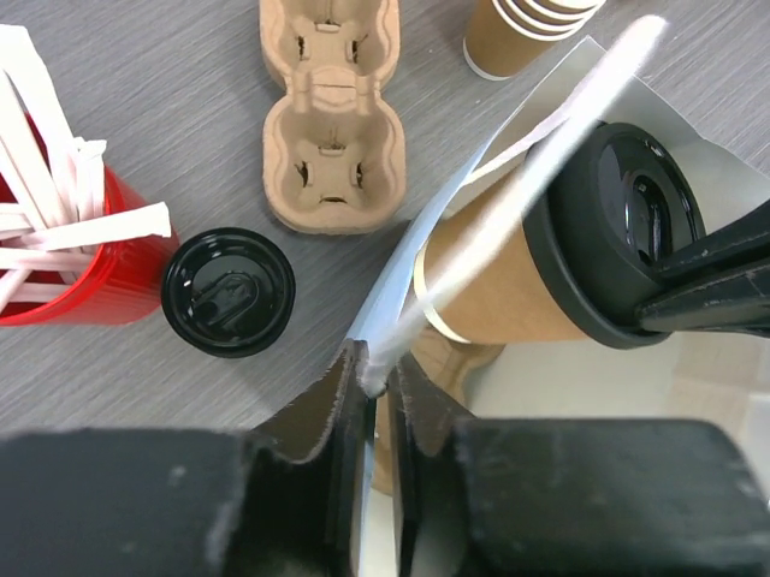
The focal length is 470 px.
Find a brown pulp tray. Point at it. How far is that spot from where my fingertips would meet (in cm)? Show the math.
Where the fingertips would meet: at (375, 349), depth: about 14.9 cm
Brown pulp tray: at (335, 147), depth: about 39.0 cm
Ahead = object depth - fingertip depth = 39.0 - 14.9 = 24.1 cm
Right of the fingertips: about -3.9 cm
Down from the fingertips: about -13.7 cm
Straight-line distance = sqrt(ahead^2 + right^2 + down^2) = sqrt(24.1^2 + (-3.9)^2 + (-13.7)^2) = 28.0 cm
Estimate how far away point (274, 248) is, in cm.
33.7
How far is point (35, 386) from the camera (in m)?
0.355
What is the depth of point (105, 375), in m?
0.365
